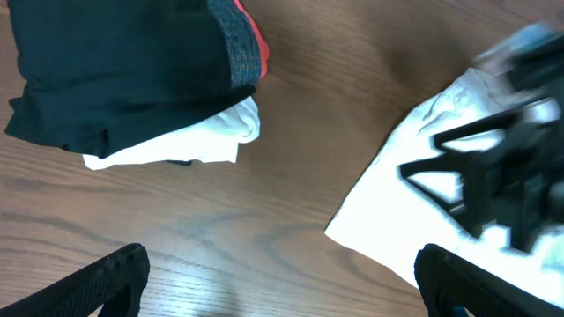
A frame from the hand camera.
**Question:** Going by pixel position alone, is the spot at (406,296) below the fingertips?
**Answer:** Yes.

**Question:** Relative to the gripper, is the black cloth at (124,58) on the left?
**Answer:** Yes

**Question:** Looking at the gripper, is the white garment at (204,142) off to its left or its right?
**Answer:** left

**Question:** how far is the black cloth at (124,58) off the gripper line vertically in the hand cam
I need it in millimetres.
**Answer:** Approximately 40 mm up.

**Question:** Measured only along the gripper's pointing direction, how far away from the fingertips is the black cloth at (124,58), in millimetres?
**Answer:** About 206 mm.

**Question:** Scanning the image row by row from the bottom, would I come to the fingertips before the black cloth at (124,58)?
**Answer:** Yes.

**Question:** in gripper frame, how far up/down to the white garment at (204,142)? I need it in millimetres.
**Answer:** You'd move 54 mm down.

